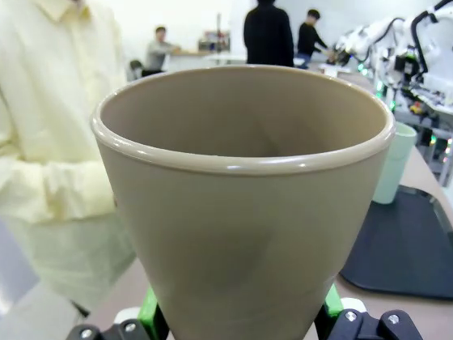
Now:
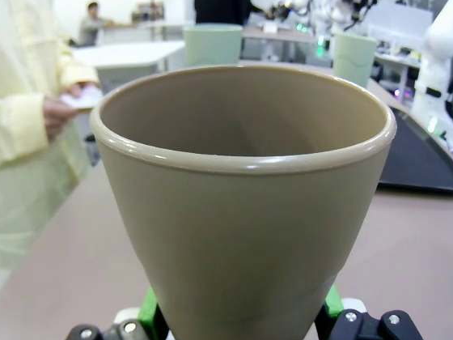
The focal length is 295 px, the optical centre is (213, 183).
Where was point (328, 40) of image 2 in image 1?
[386, 87]
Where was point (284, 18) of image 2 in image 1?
[344, 63]
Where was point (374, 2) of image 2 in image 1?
[425, 71]
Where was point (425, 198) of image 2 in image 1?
[425, 303]
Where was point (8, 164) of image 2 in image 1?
[77, 220]
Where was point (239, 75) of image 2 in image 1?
moved
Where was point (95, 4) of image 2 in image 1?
[163, 29]
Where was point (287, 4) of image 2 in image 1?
[348, 50]
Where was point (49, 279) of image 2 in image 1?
hidden
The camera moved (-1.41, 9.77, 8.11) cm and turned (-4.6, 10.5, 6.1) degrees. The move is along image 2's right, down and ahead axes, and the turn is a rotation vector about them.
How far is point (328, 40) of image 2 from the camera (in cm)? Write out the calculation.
Same point in image 1: (386, 87)
Lens distortion: too large to triangulate
Estimated depth ≈ 229.7 cm
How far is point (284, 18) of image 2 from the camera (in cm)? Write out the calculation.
Same point in image 1: (344, 63)
Lens distortion: too large to triangulate
Estimated depth ≈ 216.8 cm
